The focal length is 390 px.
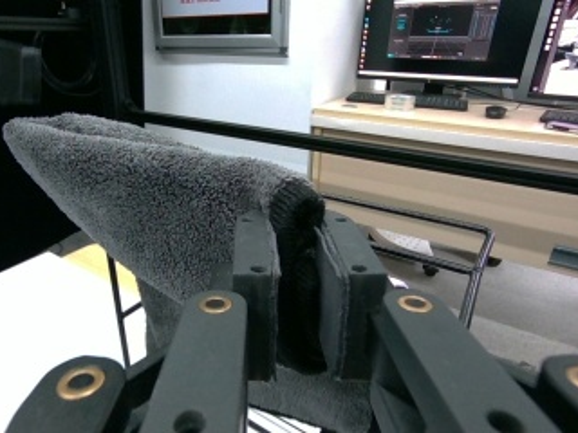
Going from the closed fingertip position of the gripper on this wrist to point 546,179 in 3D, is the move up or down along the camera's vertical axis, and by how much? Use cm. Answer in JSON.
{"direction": "up", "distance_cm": 8.6}

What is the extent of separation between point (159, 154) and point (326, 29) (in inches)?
56.62

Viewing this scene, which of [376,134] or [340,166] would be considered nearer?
[376,134]

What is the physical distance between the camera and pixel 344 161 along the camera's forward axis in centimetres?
149.2

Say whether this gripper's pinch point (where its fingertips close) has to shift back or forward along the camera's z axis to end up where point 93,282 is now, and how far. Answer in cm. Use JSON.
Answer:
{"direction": "forward", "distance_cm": 49.0}

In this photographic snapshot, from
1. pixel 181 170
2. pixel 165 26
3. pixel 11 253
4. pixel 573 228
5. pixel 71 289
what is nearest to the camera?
pixel 181 170

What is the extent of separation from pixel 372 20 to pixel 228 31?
24.10 inches

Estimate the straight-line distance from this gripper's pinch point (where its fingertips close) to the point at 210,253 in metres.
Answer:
0.02

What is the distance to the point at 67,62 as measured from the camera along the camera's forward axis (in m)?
1.42

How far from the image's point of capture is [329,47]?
4.783ft

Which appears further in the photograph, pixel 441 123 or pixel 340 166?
pixel 340 166

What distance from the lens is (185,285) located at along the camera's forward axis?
0.12 m

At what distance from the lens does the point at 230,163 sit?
0.12 metres

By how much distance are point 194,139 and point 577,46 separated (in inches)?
57.43

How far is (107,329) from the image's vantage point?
50.9 cm

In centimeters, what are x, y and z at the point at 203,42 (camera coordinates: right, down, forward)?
(-34.5, -69.7, 154.0)

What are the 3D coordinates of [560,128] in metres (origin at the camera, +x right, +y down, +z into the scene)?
(0.766, -0.249, 1.175)

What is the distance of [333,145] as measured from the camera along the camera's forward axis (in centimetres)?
110.9

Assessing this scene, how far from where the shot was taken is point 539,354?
4.603 ft

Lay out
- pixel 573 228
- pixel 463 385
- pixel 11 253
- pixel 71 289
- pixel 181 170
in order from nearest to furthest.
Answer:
1. pixel 463 385
2. pixel 181 170
3. pixel 71 289
4. pixel 573 228
5. pixel 11 253

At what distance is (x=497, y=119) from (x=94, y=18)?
142.6cm

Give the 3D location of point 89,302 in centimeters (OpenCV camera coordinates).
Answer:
(-29.7, 12.8, 55.8)

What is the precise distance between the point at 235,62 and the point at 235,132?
1.368 feet

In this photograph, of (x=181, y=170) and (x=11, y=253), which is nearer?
(x=181, y=170)

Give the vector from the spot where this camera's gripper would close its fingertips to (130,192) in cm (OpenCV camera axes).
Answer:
(-5.6, -1.5, 2.3)

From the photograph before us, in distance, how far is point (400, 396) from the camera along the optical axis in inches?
2.72

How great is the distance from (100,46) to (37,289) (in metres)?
1.15
